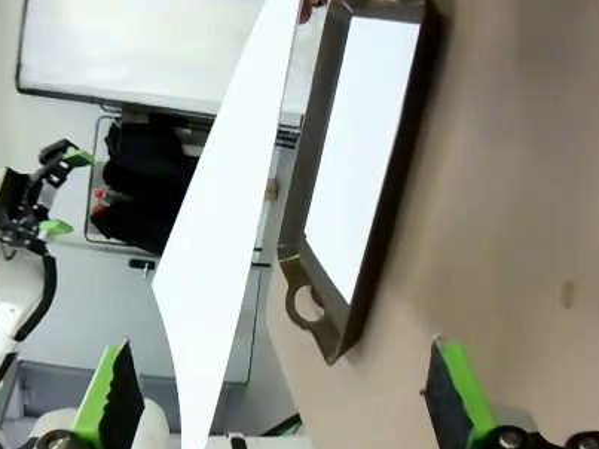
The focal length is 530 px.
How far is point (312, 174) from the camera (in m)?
0.730
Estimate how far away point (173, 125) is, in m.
4.181
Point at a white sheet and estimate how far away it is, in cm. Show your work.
Position in the image: (381, 45)
Edges: (328, 276), (386, 21)
Size in pixels = √((386 − 328)² + (276 − 21)²) = 262 px
True size ≈ 30.1 cm
Distance = focal length × true size / size in pixels = 530 × 30.1 / 262 = 60.9 cm
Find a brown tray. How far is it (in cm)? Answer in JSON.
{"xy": [300, 256], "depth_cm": 74.1}
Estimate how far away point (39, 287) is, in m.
0.761
